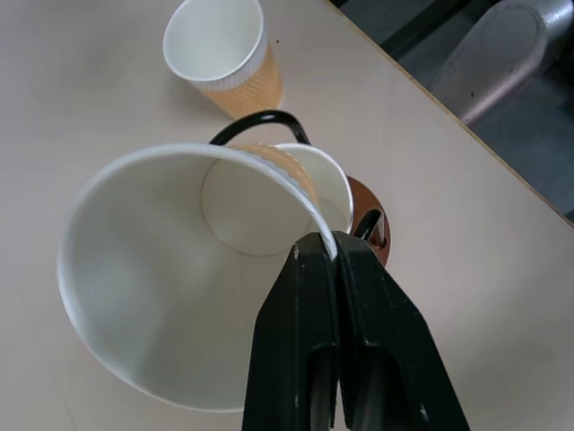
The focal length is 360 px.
How big is the depth gap between the point at <455, 194> and the point at <71, 303>? (Unit: cm) Digits only. Answer: 17.0
If you measured straight from the point at <444, 256> to the point at <455, 194> with a ruler, what would you get? (Unit: cm) Digits only. Answer: 4.7
Camera distance of the point at <444, 256>? (Unit: cm) Digits only. Answer: 25.2
how far apart the point at <335, 302> and the point at <113, 176>
(Unit: cm) Digits only. Answer: 5.8
The point at <335, 302> is how far from the camera? (Unit: cm) Digits only. Answer: 6.6
Kindly provide the distance between the point at <369, 195> and the point at <100, 307>. (Unit: cm) Digits only. Answer: 21.3
From this vantage point, how far off is the point at <113, 176>? (Unit: cm) Digits only. Answer: 8.1
Is the point at <369, 195> nearer to the camera than the point at <100, 307>, or the other way round? Answer: point at <100, 307>
